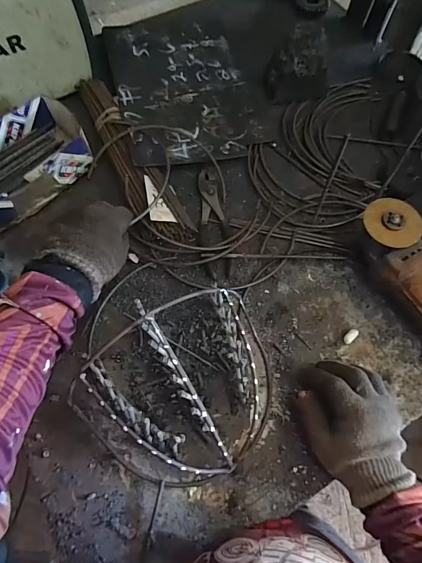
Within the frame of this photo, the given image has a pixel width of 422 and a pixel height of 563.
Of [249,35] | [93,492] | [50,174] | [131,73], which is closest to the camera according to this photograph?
[93,492]

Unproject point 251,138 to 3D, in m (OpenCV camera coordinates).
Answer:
(0.072, -0.252, 0.618)

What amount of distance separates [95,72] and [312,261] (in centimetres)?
52.7

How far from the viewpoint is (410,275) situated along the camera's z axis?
1.488ft

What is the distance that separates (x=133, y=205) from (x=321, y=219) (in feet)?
0.99

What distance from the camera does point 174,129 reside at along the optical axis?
1.966 ft

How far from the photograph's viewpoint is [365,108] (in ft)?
2.16

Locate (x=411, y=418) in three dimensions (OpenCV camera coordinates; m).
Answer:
(0.252, 0.172, 0.440)

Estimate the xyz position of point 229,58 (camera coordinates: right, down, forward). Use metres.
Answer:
(0.037, -0.451, 0.708)

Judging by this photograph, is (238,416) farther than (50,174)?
No

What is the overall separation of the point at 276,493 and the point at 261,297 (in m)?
0.24

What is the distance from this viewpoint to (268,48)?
28.06 inches

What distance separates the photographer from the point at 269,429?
0.43 meters

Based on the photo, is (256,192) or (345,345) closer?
(345,345)

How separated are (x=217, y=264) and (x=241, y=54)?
478mm

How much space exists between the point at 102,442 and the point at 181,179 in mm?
411

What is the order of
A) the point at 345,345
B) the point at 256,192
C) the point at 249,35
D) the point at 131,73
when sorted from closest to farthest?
1. the point at 345,345
2. the point at 256,192
3. the point at 131,73
4. the point at 249,35

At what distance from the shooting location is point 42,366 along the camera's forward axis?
1.088 ft

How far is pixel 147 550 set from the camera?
1.215 ft

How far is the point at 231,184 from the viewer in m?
0.59

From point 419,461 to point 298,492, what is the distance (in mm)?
1095

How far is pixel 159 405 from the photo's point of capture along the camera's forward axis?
441 millimetres

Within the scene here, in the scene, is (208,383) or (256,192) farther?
(256,192)
